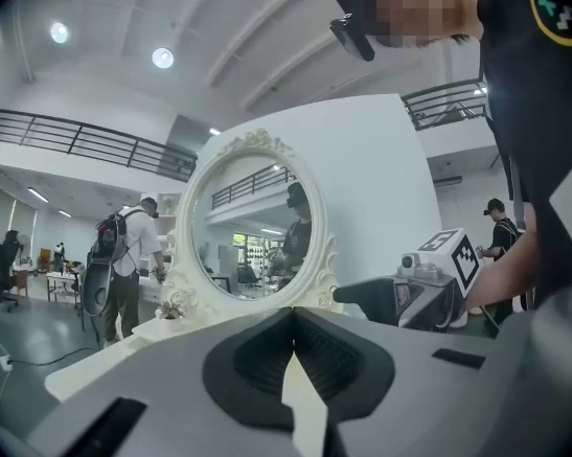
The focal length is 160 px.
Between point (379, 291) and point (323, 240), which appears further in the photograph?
point (323, 240)

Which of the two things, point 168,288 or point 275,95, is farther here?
point 275,95

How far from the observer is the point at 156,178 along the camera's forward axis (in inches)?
114.72

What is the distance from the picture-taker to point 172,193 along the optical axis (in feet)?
6.028

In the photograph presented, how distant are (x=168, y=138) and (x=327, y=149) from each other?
14.792 feet

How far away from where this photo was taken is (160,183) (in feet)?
9.768

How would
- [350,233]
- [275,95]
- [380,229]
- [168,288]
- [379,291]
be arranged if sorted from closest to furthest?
[379,291]
[168,288]
[380,229]
[350,233]
[275,95]

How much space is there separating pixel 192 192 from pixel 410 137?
1066mm

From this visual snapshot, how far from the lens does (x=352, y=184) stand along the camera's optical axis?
32.58 inches

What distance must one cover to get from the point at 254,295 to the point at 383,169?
2.795 ft

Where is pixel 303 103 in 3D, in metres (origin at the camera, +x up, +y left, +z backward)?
(4.241, -0.585, -4.521)

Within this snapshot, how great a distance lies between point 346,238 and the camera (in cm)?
79.8

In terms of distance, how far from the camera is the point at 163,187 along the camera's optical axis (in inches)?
119.09

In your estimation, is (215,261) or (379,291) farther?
(215,261)

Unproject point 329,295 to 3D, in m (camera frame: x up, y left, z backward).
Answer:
(-0.236, -0.155, -0.518)

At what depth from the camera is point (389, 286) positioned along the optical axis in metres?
0.197

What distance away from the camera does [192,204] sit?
21.40 inches

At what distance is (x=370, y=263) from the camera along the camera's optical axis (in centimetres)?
69.3

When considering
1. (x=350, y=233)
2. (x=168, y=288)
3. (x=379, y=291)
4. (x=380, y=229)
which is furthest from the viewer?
(x=350, y=233)

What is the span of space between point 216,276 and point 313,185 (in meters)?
0.494

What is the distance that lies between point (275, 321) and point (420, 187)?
0.849 metres

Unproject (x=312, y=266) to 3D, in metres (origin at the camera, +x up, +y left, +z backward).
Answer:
(-0.129, -0.089, -0.525)

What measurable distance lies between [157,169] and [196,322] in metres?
4.143
